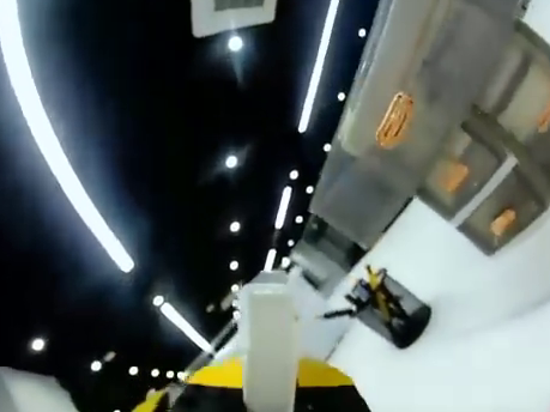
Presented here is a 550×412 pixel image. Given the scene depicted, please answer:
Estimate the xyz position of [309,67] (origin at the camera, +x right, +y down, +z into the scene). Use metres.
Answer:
(0.532, -2.175, 3.525)

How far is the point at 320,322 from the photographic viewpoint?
2.174 ft

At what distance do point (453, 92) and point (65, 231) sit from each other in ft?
9.050

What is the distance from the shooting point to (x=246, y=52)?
2.508 meters

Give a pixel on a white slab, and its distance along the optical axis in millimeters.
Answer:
(269, 388), 60 millimeters

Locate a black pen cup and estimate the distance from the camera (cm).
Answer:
(394,310), 29.1 cm

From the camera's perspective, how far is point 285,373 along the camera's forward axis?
61mm

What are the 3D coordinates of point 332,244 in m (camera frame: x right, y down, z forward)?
(1.419, 0.943, 6.114)

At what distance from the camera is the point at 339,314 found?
32.2 cm

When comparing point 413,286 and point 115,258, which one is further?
point 115,258

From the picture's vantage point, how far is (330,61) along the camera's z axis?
388.2 centimetres

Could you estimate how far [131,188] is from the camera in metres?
2.368

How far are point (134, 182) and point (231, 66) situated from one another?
5.331 feet

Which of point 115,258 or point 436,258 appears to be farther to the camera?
point 115,258

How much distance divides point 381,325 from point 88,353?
4.248m

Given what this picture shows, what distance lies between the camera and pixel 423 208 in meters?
0.775

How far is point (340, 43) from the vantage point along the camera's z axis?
3746mm

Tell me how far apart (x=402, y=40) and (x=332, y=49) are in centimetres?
448.2

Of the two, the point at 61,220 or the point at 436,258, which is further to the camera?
the point at 61,220
